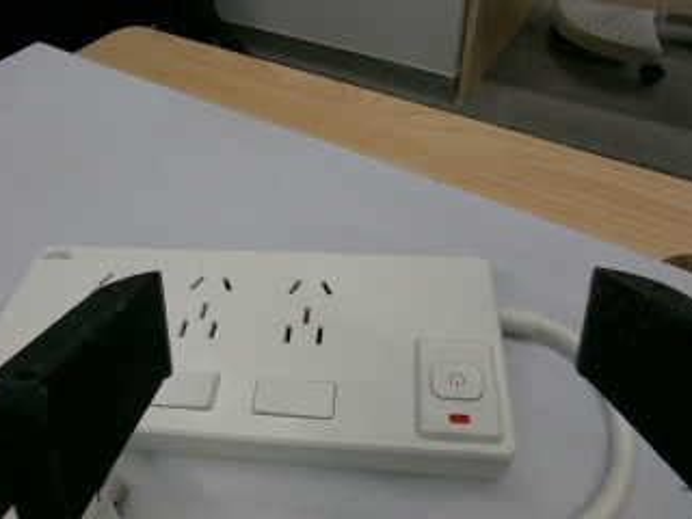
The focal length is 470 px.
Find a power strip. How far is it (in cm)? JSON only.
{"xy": [338, 351], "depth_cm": 18.0}
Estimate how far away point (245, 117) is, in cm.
33.1
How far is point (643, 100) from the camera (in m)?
1.32
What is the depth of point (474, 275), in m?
0.20
